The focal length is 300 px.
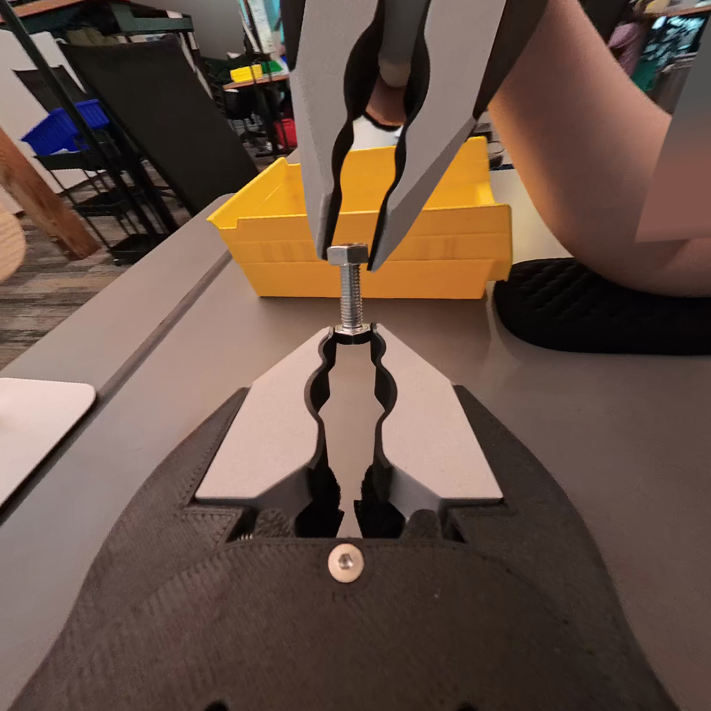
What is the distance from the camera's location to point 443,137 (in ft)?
0.356

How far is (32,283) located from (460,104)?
10.664 ft

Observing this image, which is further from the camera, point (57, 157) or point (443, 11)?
point (57, 157)

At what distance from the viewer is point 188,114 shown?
2.702 ft

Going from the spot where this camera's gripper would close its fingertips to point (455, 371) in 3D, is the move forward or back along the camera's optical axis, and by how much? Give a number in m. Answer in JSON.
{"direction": "forward", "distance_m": 0.105}

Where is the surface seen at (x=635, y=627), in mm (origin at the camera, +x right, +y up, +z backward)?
(132, -128, -140)

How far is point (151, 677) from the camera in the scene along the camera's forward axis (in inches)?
1.55

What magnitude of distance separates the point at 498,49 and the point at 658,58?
5.547 m

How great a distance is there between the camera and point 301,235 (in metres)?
0.290

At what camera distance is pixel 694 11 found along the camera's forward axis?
246.9 centimetres

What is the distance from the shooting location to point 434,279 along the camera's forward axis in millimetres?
306

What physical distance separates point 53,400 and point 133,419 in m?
0.101

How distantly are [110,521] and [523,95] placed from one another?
1.345 ft

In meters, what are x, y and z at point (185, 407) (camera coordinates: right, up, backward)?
(-0.154, -0.047, -0.269)

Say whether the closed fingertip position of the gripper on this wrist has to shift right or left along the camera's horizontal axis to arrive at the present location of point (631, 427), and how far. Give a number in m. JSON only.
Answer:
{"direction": "right", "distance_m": 0.190}

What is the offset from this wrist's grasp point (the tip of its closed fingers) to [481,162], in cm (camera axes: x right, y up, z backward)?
(16.4, 23.6, -23.4)

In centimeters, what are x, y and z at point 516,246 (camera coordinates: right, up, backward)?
(20.5, 13.9, -38.0)

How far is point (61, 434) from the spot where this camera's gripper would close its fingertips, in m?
0.290

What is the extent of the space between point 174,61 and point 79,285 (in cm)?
190.2

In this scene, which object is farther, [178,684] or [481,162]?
[481,162]

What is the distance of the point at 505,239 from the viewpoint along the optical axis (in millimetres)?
257

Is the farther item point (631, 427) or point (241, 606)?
point (631, 427)

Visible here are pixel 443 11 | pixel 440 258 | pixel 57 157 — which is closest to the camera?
pixel 443 11

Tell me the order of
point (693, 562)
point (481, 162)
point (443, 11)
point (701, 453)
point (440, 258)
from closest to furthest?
1. point (443, 11)
2. point (693, 562)
3. point (701, 453)
4. point (440, 258)
5. point (481, 162)

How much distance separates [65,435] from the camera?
26.5 cm

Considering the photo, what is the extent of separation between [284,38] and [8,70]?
568.7cm

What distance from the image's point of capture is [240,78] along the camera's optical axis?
3329mm
